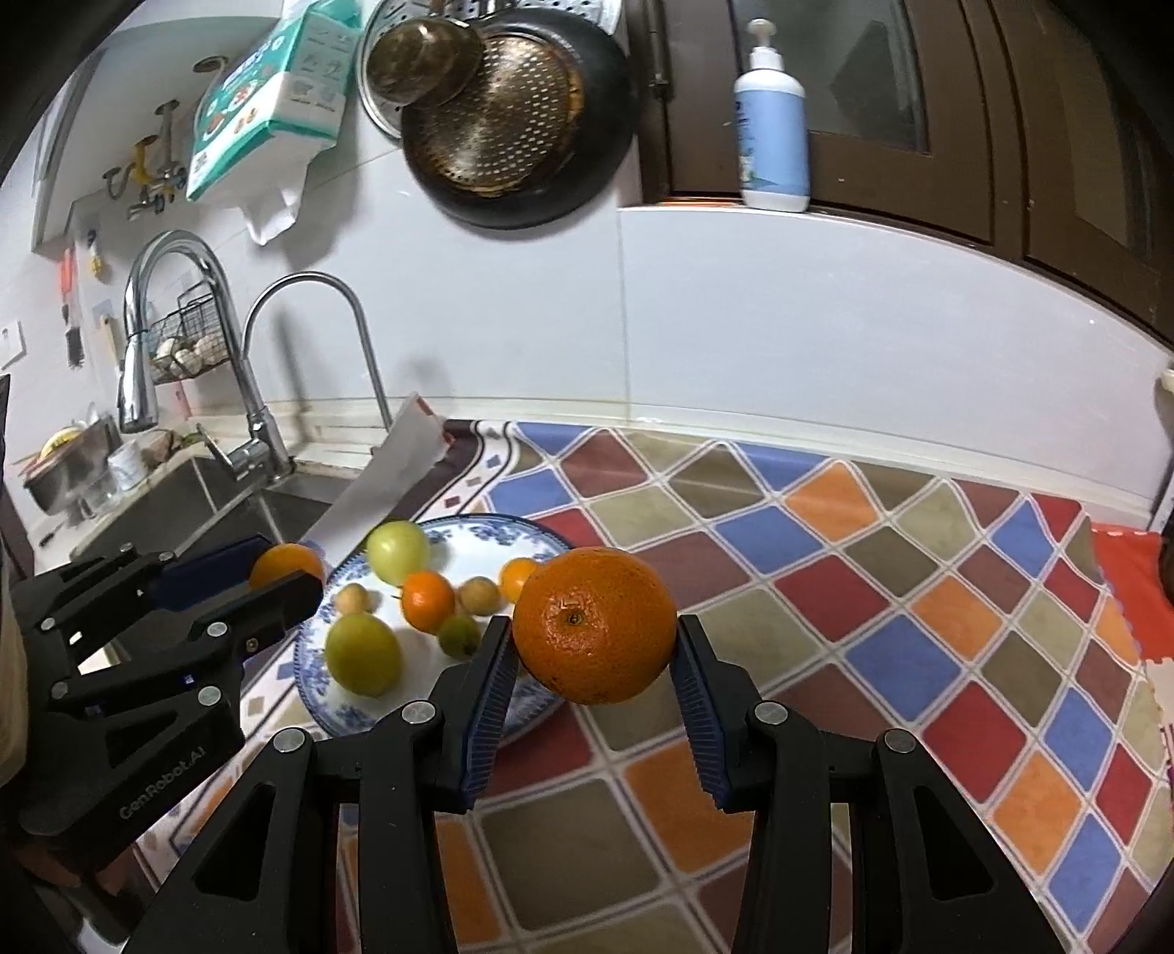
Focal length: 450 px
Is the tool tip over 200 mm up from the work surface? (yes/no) no
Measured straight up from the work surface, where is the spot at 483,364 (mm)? It's 98 mm up.
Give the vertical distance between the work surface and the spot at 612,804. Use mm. Its height is 0 mm.
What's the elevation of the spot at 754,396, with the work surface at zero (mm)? Its height is 79 mm.
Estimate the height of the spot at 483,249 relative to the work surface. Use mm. It's 221 mm up.
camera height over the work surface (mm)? The camera is at 230 mm.
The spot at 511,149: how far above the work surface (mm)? It's 310 mm up.
